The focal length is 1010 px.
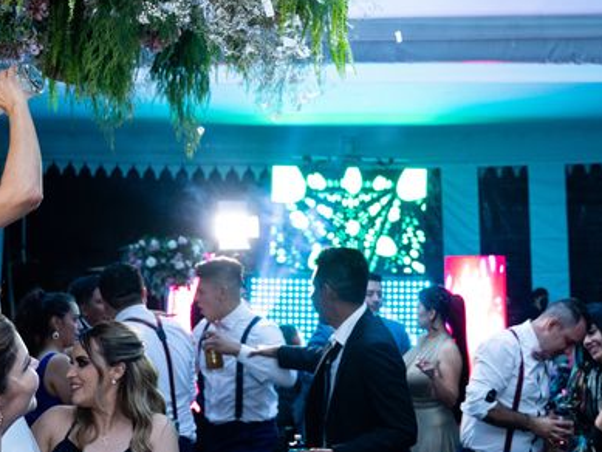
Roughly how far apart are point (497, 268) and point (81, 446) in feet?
18.2

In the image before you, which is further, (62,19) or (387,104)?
(387,104)

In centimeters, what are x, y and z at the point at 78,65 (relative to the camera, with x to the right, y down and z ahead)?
(-49, -35, 220)

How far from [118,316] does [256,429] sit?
108 centimetres

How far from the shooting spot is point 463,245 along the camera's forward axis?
36.3 ft

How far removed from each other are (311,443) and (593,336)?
1.51 m

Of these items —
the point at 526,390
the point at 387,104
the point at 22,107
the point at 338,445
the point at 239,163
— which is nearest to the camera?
the point at 22,107

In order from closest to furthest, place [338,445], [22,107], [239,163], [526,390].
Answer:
[22,107]
[338,445]
[526,390]
[239,163]

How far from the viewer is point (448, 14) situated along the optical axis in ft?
17.9

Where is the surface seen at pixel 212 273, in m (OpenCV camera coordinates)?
(-0.49, 0.26, 5.66)

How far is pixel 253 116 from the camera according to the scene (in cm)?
1044

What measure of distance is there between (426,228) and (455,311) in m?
5.60

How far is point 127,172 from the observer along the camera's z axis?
11495 mm

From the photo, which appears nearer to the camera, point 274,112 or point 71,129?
point 274,112

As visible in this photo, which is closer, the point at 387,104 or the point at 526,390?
the point at 526,390

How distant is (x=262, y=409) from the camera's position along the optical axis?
5.66m

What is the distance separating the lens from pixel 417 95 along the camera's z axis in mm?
9105

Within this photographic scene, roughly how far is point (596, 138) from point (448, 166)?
5.32ft

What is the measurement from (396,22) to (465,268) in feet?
12.6

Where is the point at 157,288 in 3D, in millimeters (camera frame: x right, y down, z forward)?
(-1378, 598, 9746)

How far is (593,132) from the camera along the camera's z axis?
35.5ft

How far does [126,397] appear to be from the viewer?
135 inches
